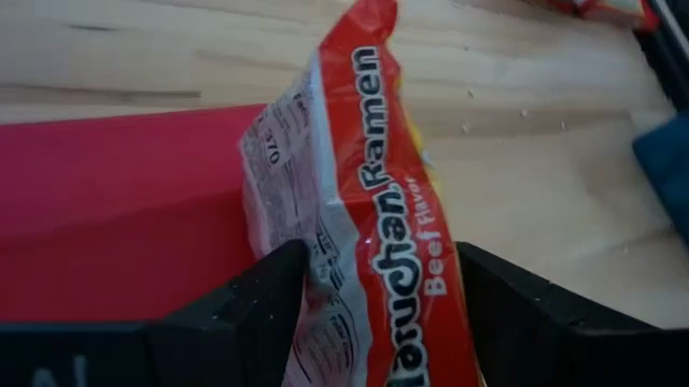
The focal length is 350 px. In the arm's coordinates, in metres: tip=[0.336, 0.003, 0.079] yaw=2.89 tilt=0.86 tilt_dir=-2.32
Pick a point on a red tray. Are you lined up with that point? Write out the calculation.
Red tray: at (120, 216)
Where the gripper would land, going straight down: (378, 257)
Offset right in the image ≈ -0.081 m
Offset up in the image ≈ 0.027 m
Image right, in the arm's axes = (cos(yaw), sin(yaw)) = (cos(2.89), sin(2.89)) = (-0.969, 0.249)
Image up, in the arm's axes = (-sin(yaw), cos(yaw)) = (-0.249, -0.969)
Move = offset right × image right + offset up × image up = -0.081 × (-0.969, 0.249) + 0.027 × (-0.249, -0.969) = (0.072, -0.046) m
Target = tip + move = (0.336, 0.003) + (0.072, -0.046) = (0.408, -0.043) m
Length of the move = √(0.072² + (-0.046)²) = 0.085 m
Lined up (within 0.02 m)? 0.085 ≥ 0.02, so no
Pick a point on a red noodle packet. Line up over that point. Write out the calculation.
Red noodle packet: at (366, 237)
Where the gripper would land, going straight down: (378, 257)
Offset right in the image ≈ -0.018 m
Offset up in the image ≈ -0.002 m
Image right, in the arm's axes = (cos(yaw), sin(yaw)) = (cos(2.89), sin(2.89)) = (-0.969, 0.249)
Image up, in the arm's axes = (-sin(yaw), cos(yaw)) = (-0.249, -0.969)
Move = offset right × image right + offset up × image up = -0.018 × (-0.969, 0.249) + (-0.002) × (-0.249, -0.969) = (0.018, -0.003) m
Target = tip + move = (0.336, 0.003) + (0.018, -0.003) = (0.354, 0.000) m
Length of the move = √(0.018² + (-0.003)²) = 0.018 m
Already lined up (within 0.02 m)? 0.018 < 0.02, so yes
